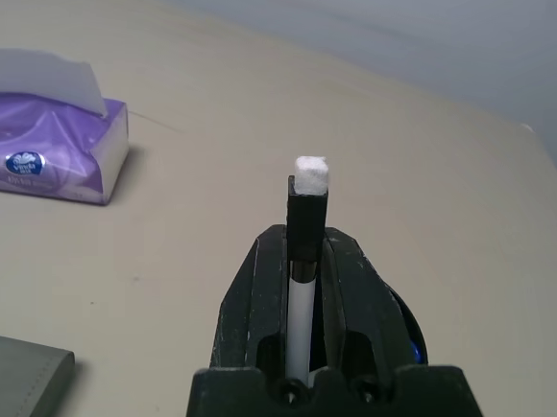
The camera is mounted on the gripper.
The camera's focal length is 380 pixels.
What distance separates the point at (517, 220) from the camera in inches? Approx. 20.2 in
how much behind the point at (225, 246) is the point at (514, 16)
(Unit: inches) Approx. 31.6 in
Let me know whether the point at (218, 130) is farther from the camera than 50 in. No
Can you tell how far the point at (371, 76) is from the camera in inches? Approx. 35.5 in
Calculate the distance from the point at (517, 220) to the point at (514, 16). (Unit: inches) Approx. 36.8 in
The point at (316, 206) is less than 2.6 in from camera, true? No
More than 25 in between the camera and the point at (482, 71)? Yes
